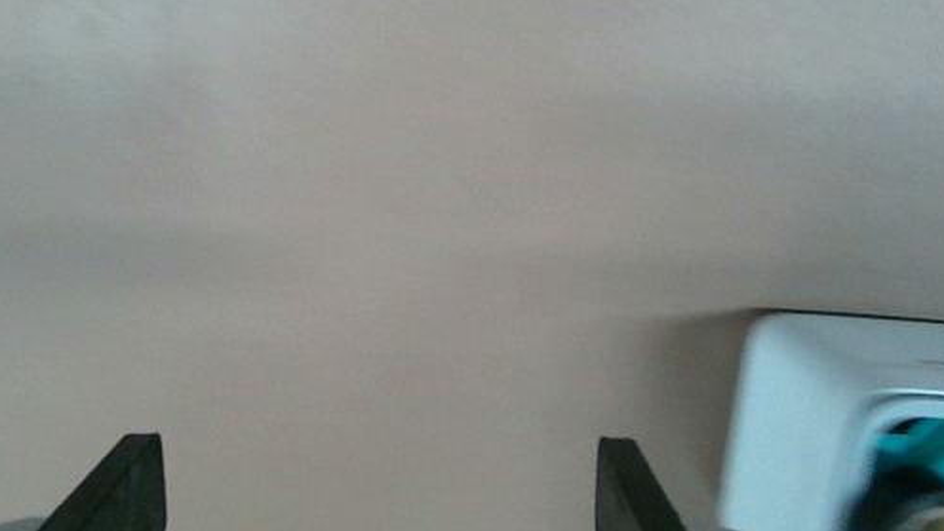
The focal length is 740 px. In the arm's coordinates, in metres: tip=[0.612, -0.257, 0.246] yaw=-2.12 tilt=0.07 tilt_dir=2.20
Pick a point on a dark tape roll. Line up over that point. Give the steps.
Dark tape roll: at (912, 526)
Where the gripper would land: (419, 250)
Offset right in the image ≈ 0.200 m
Offset up in the image ≈ -0.089 m
Image right, in the arm's axes = (cos(yaw), sin(yaw)) = (cos(-2.12), sin(-2.12)) = (-0.522, -0.853)
Image up, in the arm's axes = (-sin(yaw), cos(yaw)) = (0.853, -0.522)
Move = offset right × image right + offset up × image up = 0.200 × (-0.522, -0.853) + (-0.089) × (0.853, -0.522) = (-0.180, -0.124) m
Target = tip + move = (0.612, -0.257) + (-0.180, -0.124) = (0.432, -0.381) m
Distance to move = √((-0.180)² + (-0.124)²) = 0.219 m
Lined up already (within 0.02 m)? 0.219 ≥ 0.02, so no
